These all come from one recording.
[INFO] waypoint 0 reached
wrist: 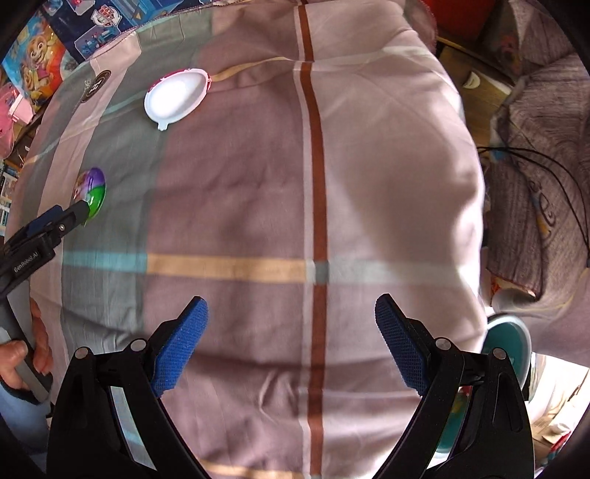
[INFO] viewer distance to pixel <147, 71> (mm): 218
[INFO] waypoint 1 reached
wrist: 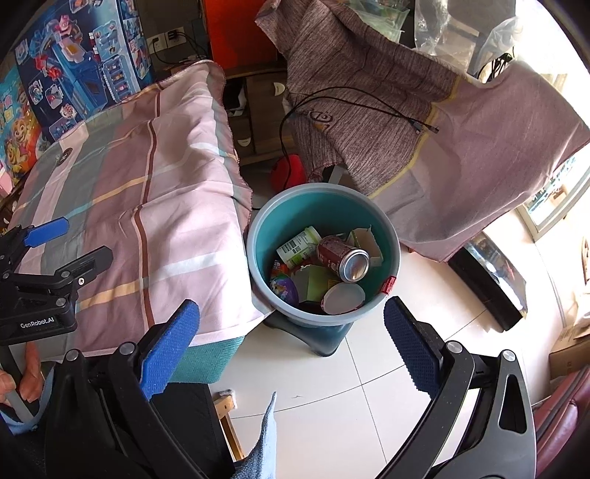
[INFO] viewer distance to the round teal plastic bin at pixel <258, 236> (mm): 360
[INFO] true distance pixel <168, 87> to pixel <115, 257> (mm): 481
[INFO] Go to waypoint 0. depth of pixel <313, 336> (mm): 143
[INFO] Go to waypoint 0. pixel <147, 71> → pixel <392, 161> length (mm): 357
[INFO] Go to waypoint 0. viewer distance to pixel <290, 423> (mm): 124
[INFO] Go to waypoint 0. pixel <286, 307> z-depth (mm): 149
